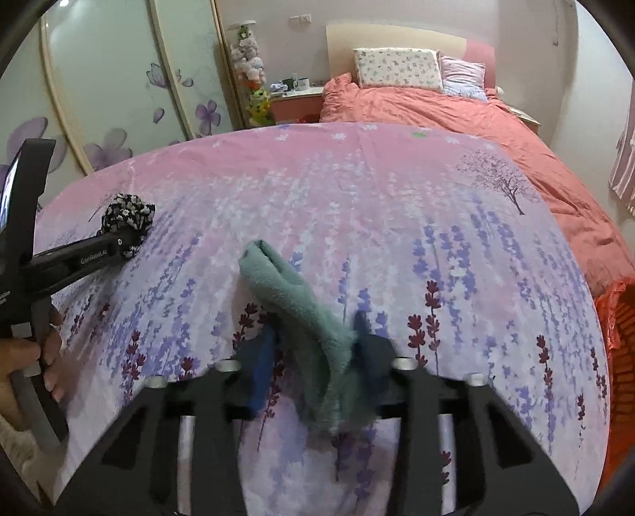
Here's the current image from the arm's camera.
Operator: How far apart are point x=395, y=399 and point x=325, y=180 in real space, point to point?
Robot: 19.7 centimetres
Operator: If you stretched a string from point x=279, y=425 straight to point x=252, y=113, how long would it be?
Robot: 218.7 centimetres
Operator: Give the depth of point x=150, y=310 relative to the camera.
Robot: 14.8 centimetres
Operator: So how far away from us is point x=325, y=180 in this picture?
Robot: 22.3 centimetres
